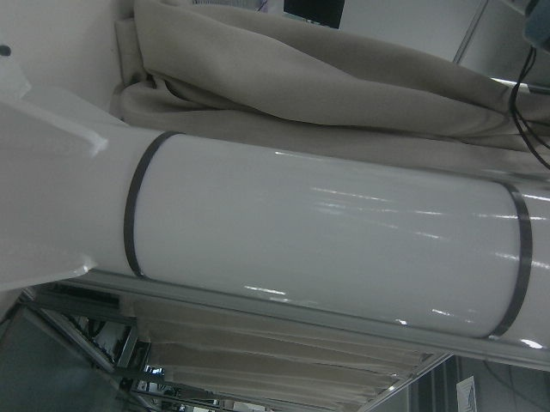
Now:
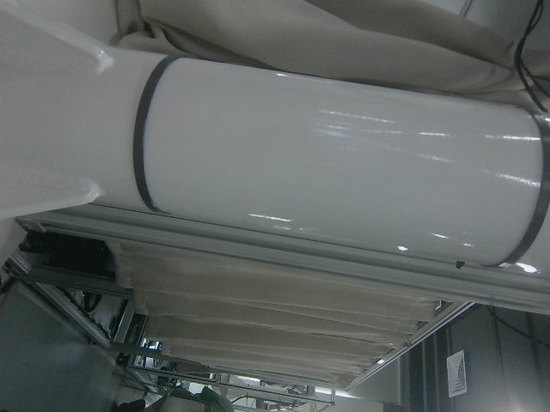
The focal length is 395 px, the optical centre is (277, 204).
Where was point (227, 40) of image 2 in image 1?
[226, 91]
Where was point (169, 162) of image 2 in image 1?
[158, 240]
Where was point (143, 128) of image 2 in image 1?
[134, 208]
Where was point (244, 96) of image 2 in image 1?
[230, 177]
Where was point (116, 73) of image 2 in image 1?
[109, 154]
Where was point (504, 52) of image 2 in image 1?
[498, 99]
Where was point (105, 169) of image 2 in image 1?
[97, 245]
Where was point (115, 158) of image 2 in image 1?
[107, 235]
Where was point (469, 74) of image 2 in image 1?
[464, 119]
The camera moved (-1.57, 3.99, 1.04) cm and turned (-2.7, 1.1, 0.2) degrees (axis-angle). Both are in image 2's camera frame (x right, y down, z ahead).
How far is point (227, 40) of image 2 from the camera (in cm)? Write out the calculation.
In image 1: (226, 91)
Lens distortion: small
With the camera's turn undone = (226, 91) rotated by (2.7, -1.1, -0.2) degrees = (217, 70)
Disparity in y = 70 - 40 = 30 px
Pixels from centre = 70 - 204 = -134 px
Depth = (focal length * move down - pixels from centre * move ahead) / disparity = (395 * 3.99 - (-134) * 1.04) / 30 = (1576.05 - (-139.36)) / 30 = 1715.41 / 30 = 57.2 cm
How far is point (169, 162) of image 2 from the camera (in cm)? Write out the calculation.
In image 1: (158, 240)
Lens distortion: small
With the camera's turn undone = (158, 240) rotated by (2.7, -1.1, -0.2) degrees = (150, 222)
Disparity in y = 222 - 162 = 60 px
Pixels from centre = 222 - 204 = 18 px
Depth = (focal length * move down - pixels from centre * move ahead) / disparity = (395 * 3.99 - 18 * 1.04) / 60 = (1576.05 - 18.72) / 60 = 1557.33 / 60 = 26.0 cm
